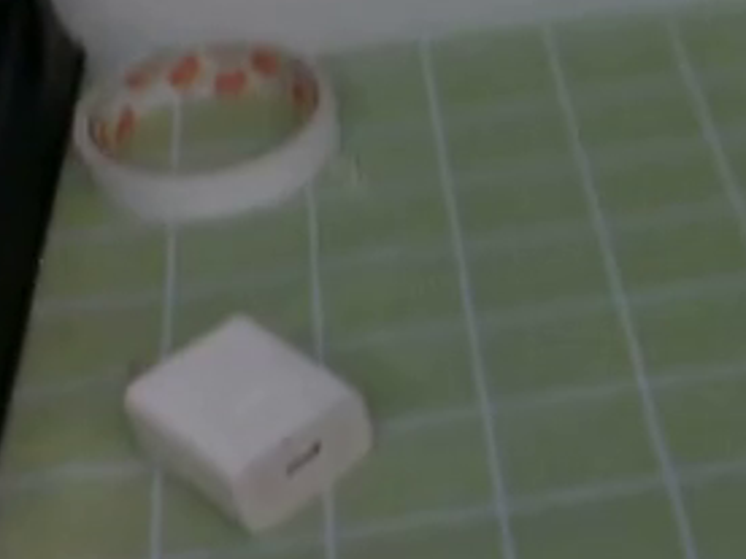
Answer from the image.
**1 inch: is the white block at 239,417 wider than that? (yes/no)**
yes

